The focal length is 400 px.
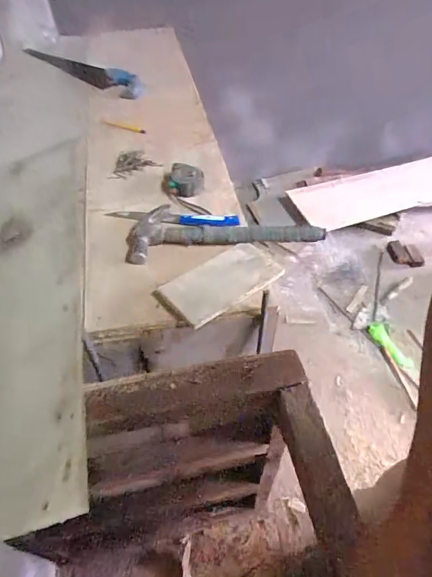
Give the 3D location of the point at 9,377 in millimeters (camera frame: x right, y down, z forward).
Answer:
(-274, 117, 532)

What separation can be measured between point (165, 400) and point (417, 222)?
1764 millimetres

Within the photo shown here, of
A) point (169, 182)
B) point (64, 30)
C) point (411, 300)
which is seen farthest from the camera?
point (411, 300)

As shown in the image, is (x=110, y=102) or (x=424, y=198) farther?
(x=424, y=198)

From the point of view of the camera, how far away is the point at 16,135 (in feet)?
3.97

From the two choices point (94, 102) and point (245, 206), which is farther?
point (245, 206)

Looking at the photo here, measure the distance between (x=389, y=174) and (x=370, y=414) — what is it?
1.28 meters

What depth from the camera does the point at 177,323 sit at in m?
0.61

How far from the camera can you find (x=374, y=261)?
1.77 meters

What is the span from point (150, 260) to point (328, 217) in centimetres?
134.1

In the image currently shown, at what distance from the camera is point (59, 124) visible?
1193mm

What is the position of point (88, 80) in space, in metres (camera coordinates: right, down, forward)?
(-0.381, -0.622, 1.202)

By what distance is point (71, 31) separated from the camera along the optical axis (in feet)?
4.42

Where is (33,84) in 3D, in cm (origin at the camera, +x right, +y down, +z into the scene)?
(-56.9, -63.4, 125.4)

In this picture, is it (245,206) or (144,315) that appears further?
(245,206)

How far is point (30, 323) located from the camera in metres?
0.57

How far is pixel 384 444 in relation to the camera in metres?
1.25

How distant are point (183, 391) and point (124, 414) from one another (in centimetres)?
8.4

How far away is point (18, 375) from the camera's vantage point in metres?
0.53

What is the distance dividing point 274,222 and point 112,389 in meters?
1.63

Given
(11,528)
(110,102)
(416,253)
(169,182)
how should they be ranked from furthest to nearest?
1. (416,253)
2. (110,102)
3. (169,182)
4. (11,528)

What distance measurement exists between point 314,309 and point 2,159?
1205mm

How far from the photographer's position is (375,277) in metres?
1.71
